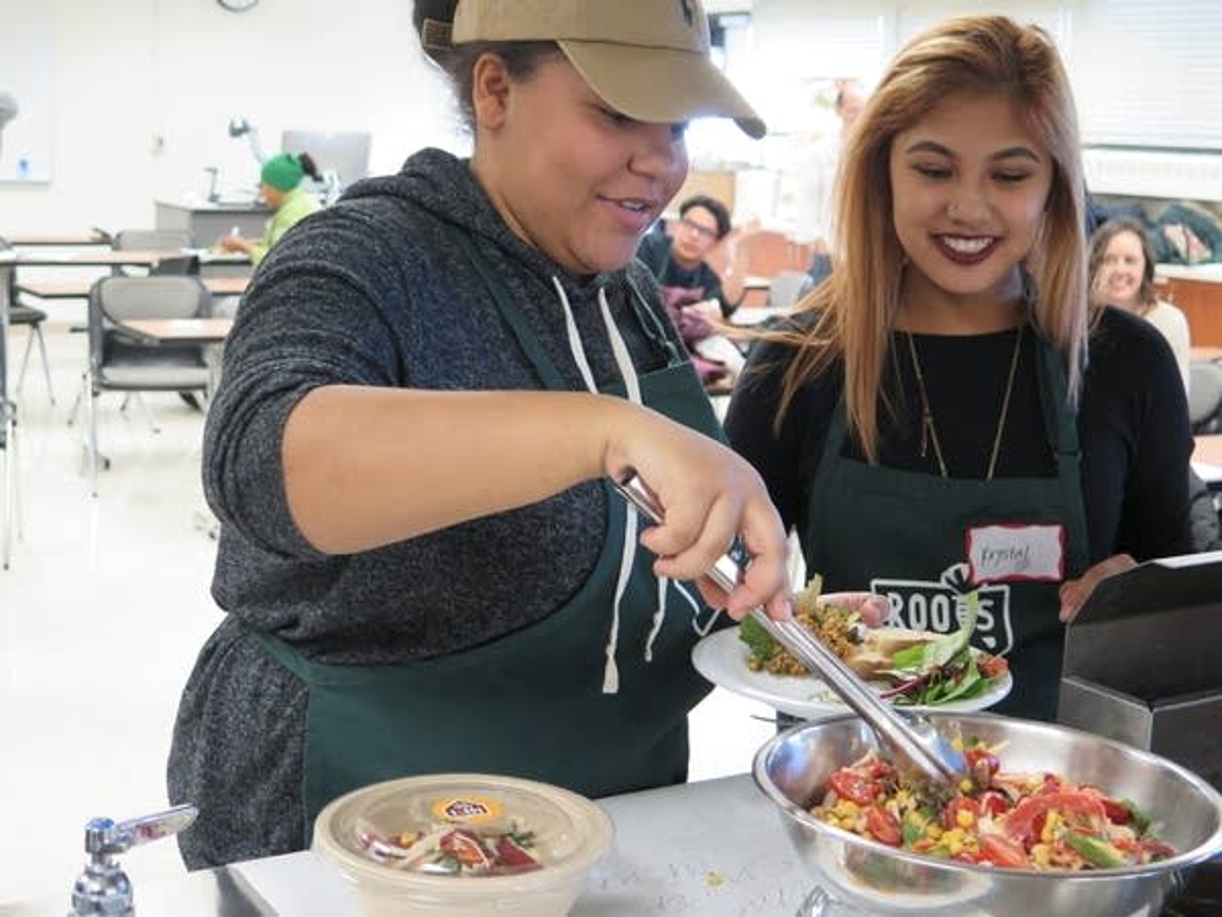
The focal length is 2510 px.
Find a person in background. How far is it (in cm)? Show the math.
Location: (970, 365)
Opposite edges: (946, 23), (1001, 708)
Size in pixels = √((1001 − 946)² + (708 − 23)²) = 687 px
Real size ≈ 62.4 cm
Distance from the camera = focal length × real size ÷ size in pixels = 2510 × 62.4 ÷ 687 = 228.0 cm
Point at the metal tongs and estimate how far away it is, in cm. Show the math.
Location: (831, 671)
Opposite edges: (616, 483), (958, 781)
Size in pixels = √((958 − 616)² + (781 − 483)²) = 454 px
Real size ≈ 29.7 cm
Distance from the camera = focal length × real size ÷ size in pixels = 2510 × 29.7 ÷ 454 = 164.2 cm
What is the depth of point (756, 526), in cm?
148.4
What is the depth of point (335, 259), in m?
1.670
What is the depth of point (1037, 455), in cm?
227.1
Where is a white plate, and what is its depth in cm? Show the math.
Location: (799, 689)
Opposite edges: (693, 661), (990, 706)
Size in pixels = √((990 − 693)² + (706 − 661)²) = 300 px
Real size ≈ 22.9 cm
Distance from the camera = focal length × real size ÷ size in pixels = 2510 × 22.9 ÷ 300 = 191.6 cm
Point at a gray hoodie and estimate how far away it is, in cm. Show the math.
Location: (414, 585)
Opposite edges: (218, 860), (481, 194)
Size in pixels = √((481 − 218)² + (860 − 194)²) = 716 px
Real size ≈ 50.5 cm
Distance from the camera = focal length × real size ÷ size in pixels = 2510 × 50.5 ÷ 716 = 177.0 cm
